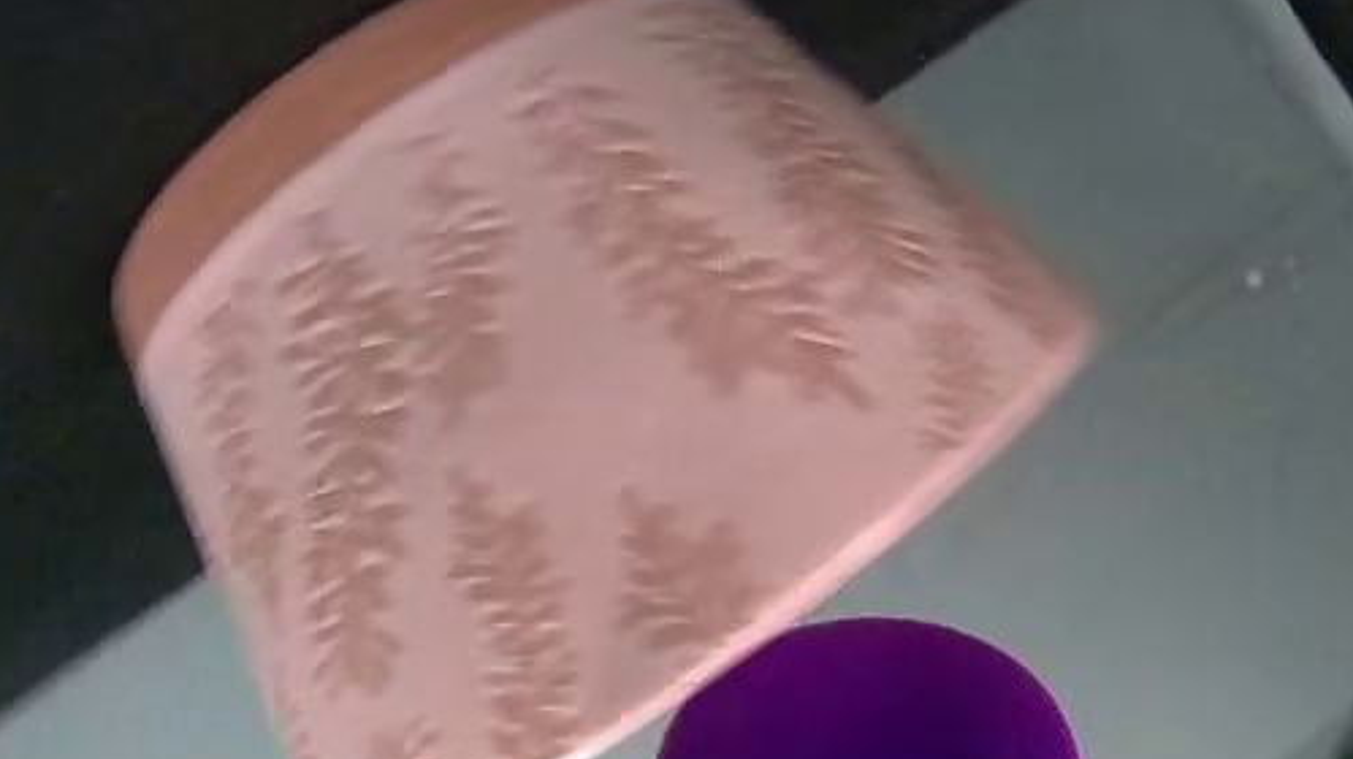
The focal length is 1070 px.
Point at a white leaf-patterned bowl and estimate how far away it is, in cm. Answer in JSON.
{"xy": [557, 329], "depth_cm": 10.4}
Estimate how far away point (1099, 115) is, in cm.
67.1
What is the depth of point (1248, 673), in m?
0.69
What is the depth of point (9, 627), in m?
0.26
